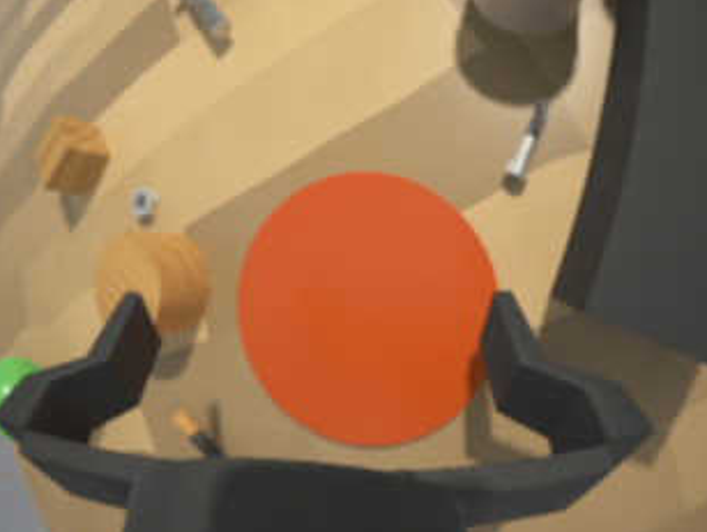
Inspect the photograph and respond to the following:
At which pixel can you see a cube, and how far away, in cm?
[72,155], 16.8 cm

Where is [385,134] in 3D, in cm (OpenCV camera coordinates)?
(1.2, -4.7, 14.0)

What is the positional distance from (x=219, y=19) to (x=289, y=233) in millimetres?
103

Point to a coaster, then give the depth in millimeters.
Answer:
[367,307], 138 millimeters

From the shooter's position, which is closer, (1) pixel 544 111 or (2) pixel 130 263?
(1) pixel 544 111

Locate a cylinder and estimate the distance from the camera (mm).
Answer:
(155, 275), 138 mm

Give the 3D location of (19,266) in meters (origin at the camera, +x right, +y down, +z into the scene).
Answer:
(-0.249, -0.001, 0.230)

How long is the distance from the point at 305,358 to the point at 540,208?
0.10 m

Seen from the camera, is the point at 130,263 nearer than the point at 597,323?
No

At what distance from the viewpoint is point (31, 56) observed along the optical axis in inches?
9.41

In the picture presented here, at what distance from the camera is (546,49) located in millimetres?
120

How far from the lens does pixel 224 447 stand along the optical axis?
0.17 m

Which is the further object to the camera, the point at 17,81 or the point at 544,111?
the point at 17,81

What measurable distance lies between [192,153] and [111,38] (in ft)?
0.41

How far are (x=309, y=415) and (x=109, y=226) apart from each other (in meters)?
0.14

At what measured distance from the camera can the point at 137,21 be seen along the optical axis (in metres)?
0.19

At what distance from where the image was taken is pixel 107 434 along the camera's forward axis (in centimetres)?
19.6

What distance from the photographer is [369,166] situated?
0.466 ft

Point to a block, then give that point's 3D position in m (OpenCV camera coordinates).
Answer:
(701, 157), at (0.077, -0.024, 0.064)

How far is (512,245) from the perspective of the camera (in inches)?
4.97

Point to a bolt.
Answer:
(528,143)

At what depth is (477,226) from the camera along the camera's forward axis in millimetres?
130

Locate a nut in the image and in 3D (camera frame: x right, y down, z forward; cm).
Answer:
(139, 203), at (-10.3, -3.0, 17.6)
